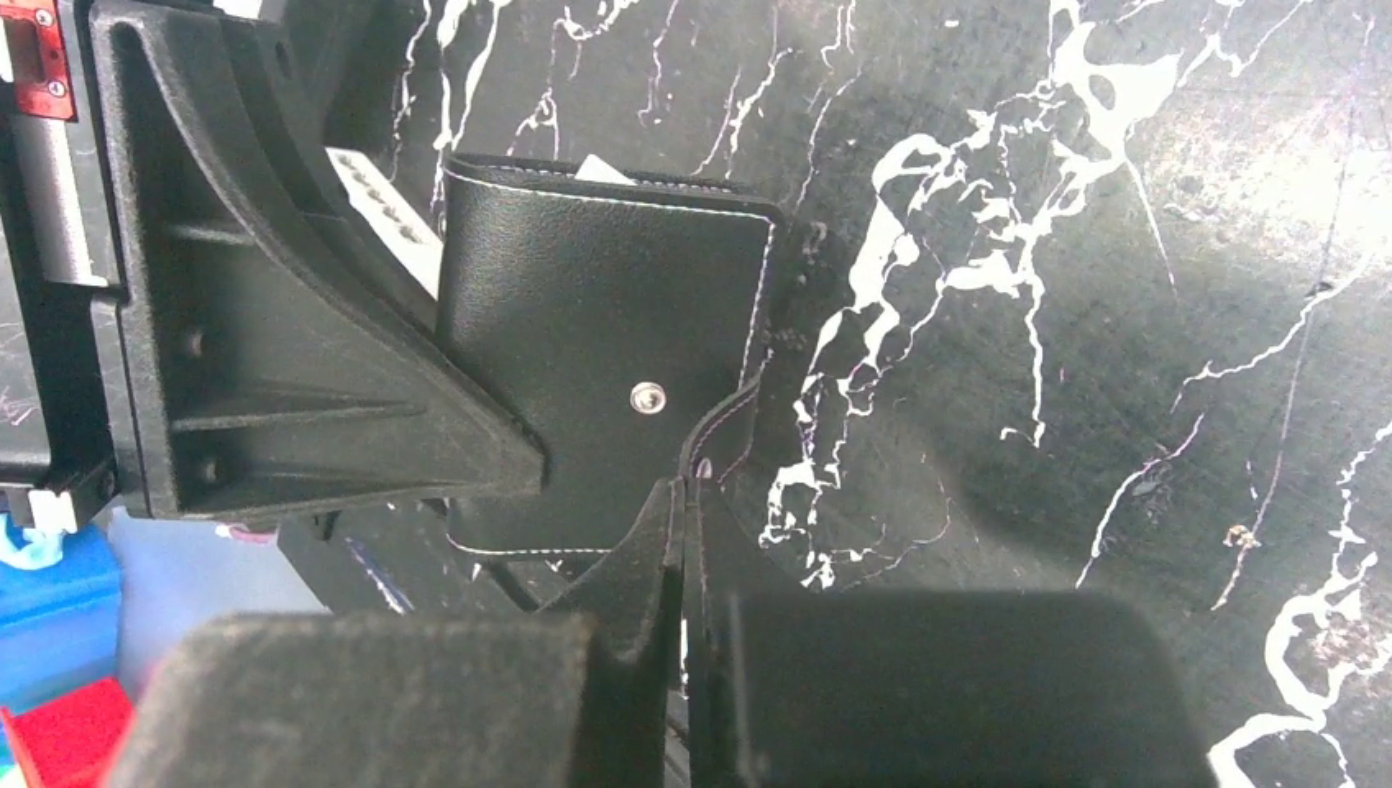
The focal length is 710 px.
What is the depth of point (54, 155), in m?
0.119
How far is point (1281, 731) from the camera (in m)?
0.166
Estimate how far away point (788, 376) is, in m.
0.230
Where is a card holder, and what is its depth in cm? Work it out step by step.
Position in the image: (606, 278)
Edges: (450, 356), (757, 374)
Size in pixels = sqrt((757 - 450)^2 + (374 - 356)^2) = 308 px
Real size: about 7.3 cm
Distance = focal length * real size / size in pixels = 710 * 7.3 / 308 = 16.8 cm
